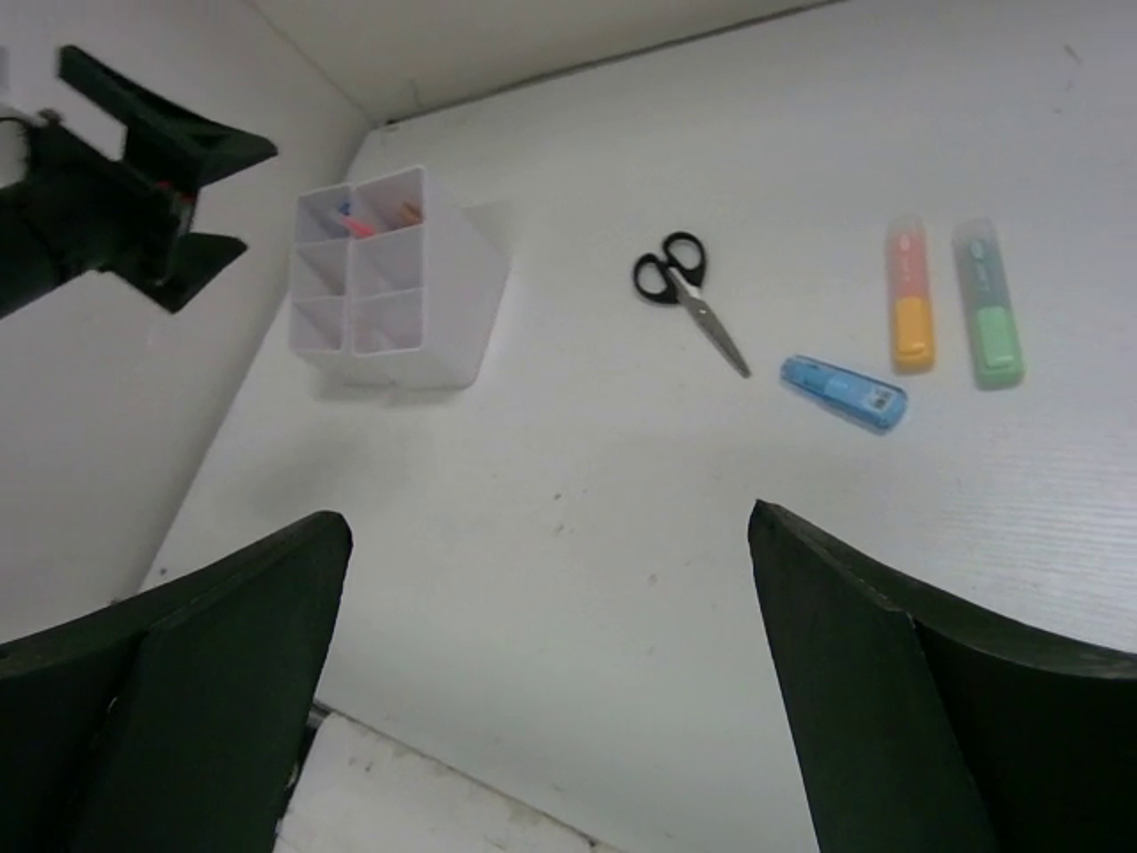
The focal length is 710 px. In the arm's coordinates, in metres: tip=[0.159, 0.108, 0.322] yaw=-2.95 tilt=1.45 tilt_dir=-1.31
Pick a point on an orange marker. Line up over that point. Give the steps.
Orange marker: at (914, 333)
Spot straight below the gripper: (855, 725)
Offset right in the image ≈ 0.087 m
Offset up in the image ≈ 0.217 m
Image right, in the arm's axes = (cos(yaw), sin(yaw)) = (cos(-2.95), sin(-2.95)) = (-0.982, -0.190)
Image up, in the arm's axes = (-sin(yaw), cos(yaw)) = (0.190, -0.982)
Move = offset right × image right + offset up × image up = 0.087 × (-0.982, -0.190) + 0.217 × (0.190, -0.982) = (-0.044, -0.230) m
New position = tip + move = (0.159, 0.108) + (-0.044, -0.230) = (0.115, -0.122) m
Length of the move = √((-0.044)² + (-0.230)²) = 0.234 m
Lined up before the move (within 0.02 m)? 0.234 ≥ 0.02, so no
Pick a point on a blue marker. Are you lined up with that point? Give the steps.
Blue marker: at (874, 404)
Spot straight below the gripper: (855, 725)
Offset right in the image ≈ 0.054 m
Offset up in the image ≈ 0.177 m
Image right, in the arm's axes = (cos(yaw), sin(yaw)) = (cos(-2.95), sin(-2.95)) = (-0.982, -0.190)
Image up, in the arm's axes = (-sin(yaw), cos(yaw)) = (0.190, -0.982)
Move = offset right × image right + offset up × image up = 0.054 × (-0.982, -0.190) + 0.177 × (0.190, -0.982) = (-0.019, -0.184) m
New position = tip + move = (0.159, 0.108) + (-0.019, -0.184) = (0.140, -0.076) m
Length of the move = √((-0.019)² + (-0.184)²) = 0.185 m
Lined up (within 0.02 m)? 0.185 ≥ 0.02, so no
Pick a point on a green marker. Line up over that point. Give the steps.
Green marker: at (997, 354)
Spot straight below the gripper: (855, 725)
Offset right in the image ≈ 0.125 m
Offset up in the image ≈ 0.186 m
Image right, in the arm's axes = (cos(yaw), sin(yaw)) = (cos(-2.95), sin(-2.95)) = (-0.982, -0.190)
Image up, in the arm's axes = (-sin(yaw), cos(yaw)) = (0.190, -0.982)
Move = offset right × image right + offset up × image up = 0.125 × (-0.982, -0.190) + 0.186 × (0.190, -0.982) = (-0.087, -0.206) m
New position = tip + move = (0.159, 0.108) + (-0.087, -0.206) = (0.072, -0.098) m
Length of the move = √((-0.087)² + (-0.206)²) = 0.224 m
Lined up before the move (within 0.02 m)? 0.224 ≥ 0.02, so no
